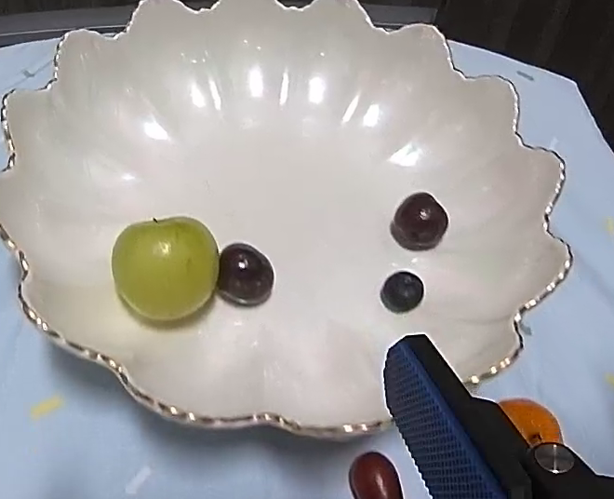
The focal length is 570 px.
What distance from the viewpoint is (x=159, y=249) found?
234 millimetres

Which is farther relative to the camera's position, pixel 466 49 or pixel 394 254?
pixel 466 49

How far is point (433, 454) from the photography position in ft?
0.313

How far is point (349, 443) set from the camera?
0.248 metres

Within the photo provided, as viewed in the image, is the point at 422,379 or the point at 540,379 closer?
the point at 422,379

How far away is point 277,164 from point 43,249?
0.498 ft

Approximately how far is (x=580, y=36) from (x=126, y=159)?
60.8 cm

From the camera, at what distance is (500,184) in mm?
305

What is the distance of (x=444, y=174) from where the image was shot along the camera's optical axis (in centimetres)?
33.1

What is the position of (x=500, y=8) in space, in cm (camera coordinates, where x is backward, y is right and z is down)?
(-59.4, 23.6, -26.4)

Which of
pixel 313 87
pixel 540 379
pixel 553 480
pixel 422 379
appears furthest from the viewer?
pixel 313 87

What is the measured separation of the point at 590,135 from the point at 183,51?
0.985 ft

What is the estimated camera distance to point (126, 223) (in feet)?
0.959

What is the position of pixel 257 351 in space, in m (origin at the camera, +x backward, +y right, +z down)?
(-0.262, -0.022, 0.047)

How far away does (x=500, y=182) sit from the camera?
0.998 feet

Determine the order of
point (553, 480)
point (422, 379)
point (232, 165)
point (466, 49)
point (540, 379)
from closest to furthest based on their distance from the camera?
point (553, 480), point (422, 379), point (540, 379), point (232, 165), point (466, 49)

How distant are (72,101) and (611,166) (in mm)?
365

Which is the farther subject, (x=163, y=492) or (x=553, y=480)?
(x=163, y=492)

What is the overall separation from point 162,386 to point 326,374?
0.255 feet

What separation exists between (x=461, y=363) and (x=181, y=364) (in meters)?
0.120

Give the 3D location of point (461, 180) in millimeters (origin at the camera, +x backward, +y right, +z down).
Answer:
(-323, 91, -38)

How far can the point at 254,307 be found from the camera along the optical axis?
0.276 meters

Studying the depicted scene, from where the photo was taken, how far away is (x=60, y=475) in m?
0.214
